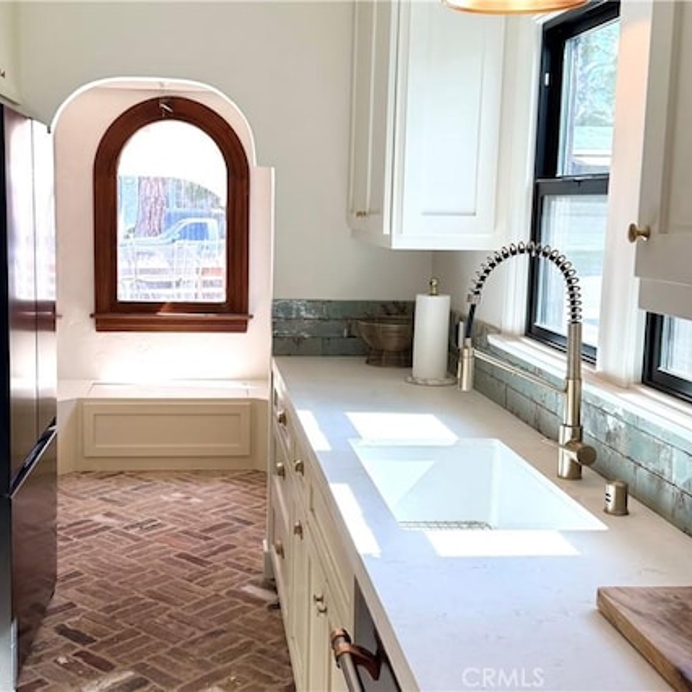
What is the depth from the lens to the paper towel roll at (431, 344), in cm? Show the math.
Edge pixels: (433, 294), (428, 384)
Actual span across the line of sight ≈ 31.9 cm
Span in pixels = √((433 − 428)² + (384 − 294)²) = 90 px
Focal length ≈ 940 px
Depth = focal length × actual span / span in pixels = 940 × 31.9 / 90 = 333.2 cm
